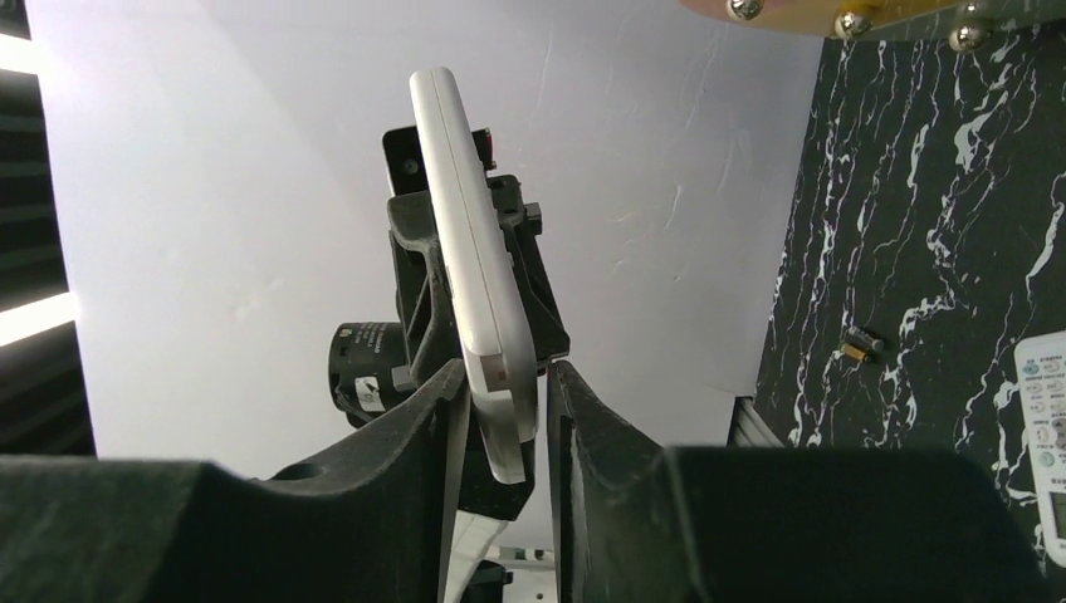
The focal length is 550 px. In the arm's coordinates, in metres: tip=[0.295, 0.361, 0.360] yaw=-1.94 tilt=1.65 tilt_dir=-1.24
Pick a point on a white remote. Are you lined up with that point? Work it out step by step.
White remote: at (1041, 351)
Where the gripper would land, going straight down: right of the picture
Error right in the picture ≈ 0.022 m, after correcting for the viewing angle (in raw pixels, the point is left of the landing spot)
Error up in the picture ≈ 0.171 m
Picture right, in the arm's axes = (cos(yaw), sin(yaw)) = (cos(-1.94), sin(-1.94)) = (-0.361, -0.933)
Picture up, in the arm's axes = (-sin(yaw), cos(yaw)) = (0.933, -0.361)
Move = error right · picture right + error up · picture up = 0.022 · (-0.361, -0.933) + 0.171 · (0.933, -0.361) = (0.152, -0.082) m
Target = tip + move = (0.295, 0.361) + (0.152, -0.082) = (0.447, 0.279) m
Distance to move = √(0.152² + (-0.082)²) = 0.173 m
Lined up (within 0.02 m)? 0.173 ≥ 0.02, so no
